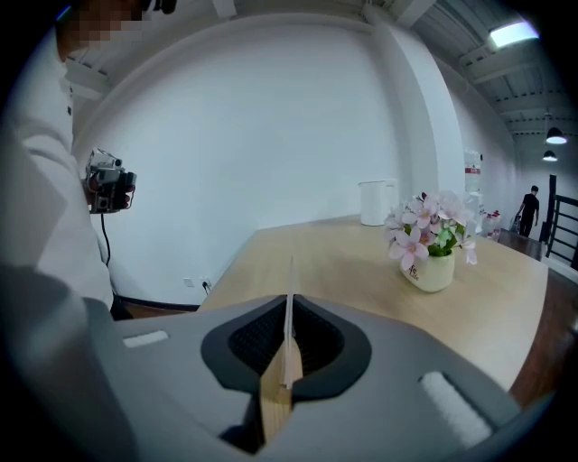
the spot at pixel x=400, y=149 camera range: 80.7 cm
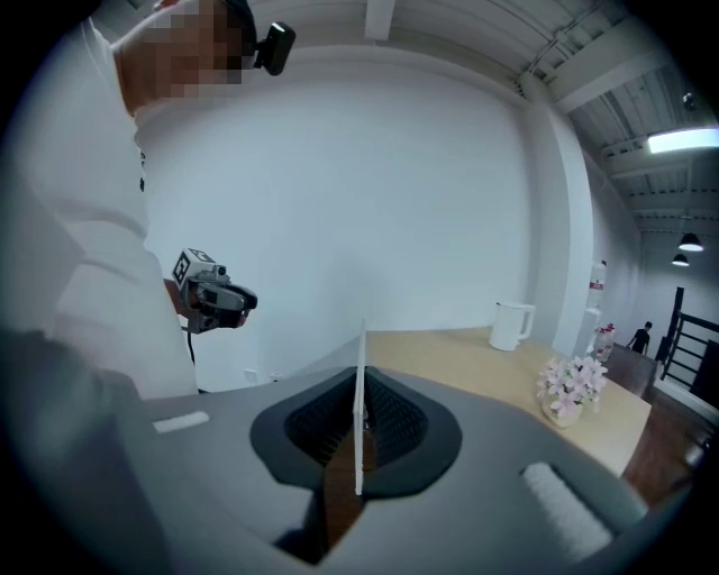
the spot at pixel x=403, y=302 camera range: 93.1 cm
